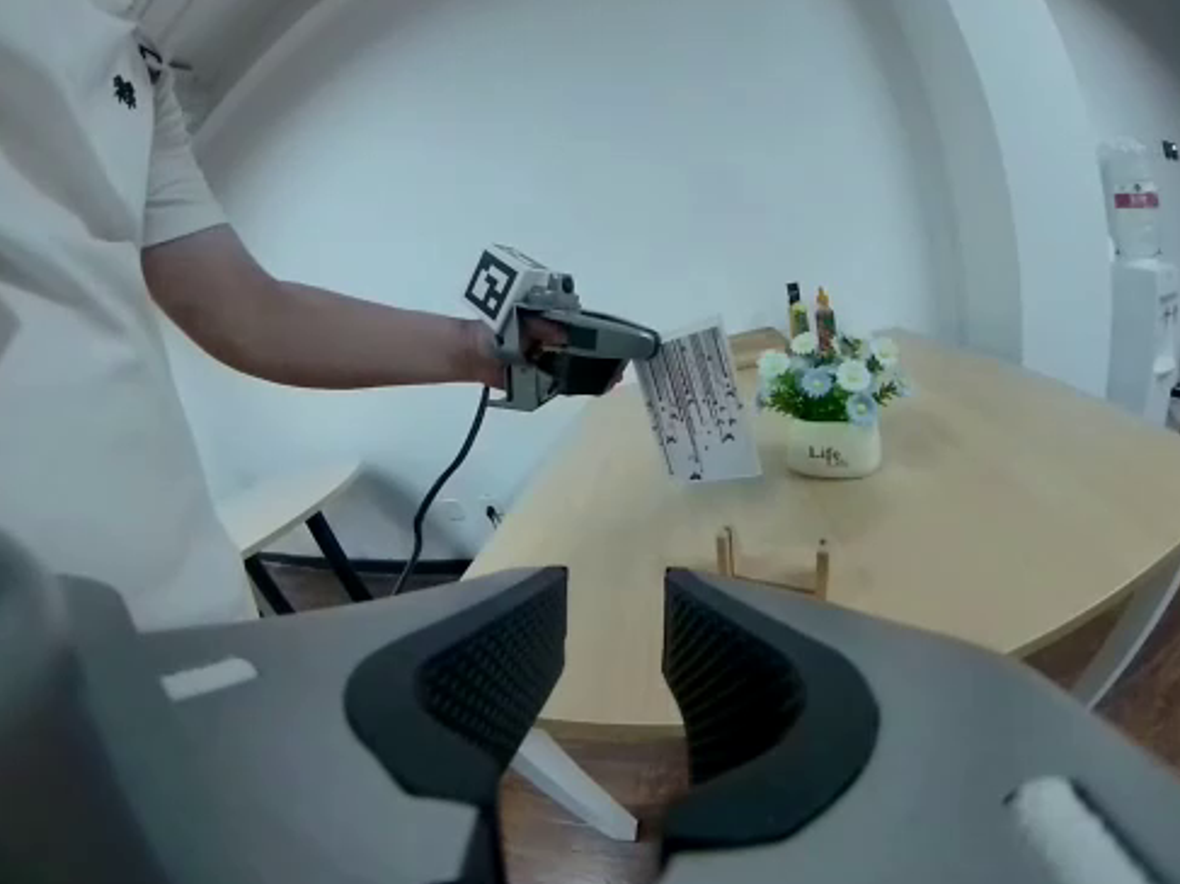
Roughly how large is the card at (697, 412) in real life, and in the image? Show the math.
True size ≈ 12.8 cm
Edge pixels: (676, 336), (716, 480)
Apparent size = √((716 - 676)² + (480 - 336)²) = 149 px
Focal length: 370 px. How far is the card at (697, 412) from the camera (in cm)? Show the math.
Distance = focal length × true size / apparent size = 370 × 12.8 / 149 = 31.8 cm
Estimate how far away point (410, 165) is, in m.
1.036
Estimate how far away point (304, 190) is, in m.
1.099
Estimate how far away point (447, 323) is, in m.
0.358
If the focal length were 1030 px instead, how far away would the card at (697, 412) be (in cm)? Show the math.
Distance = focal length × true size / apparent size = 1030 × 12.8 / 149 = 88.5 cm
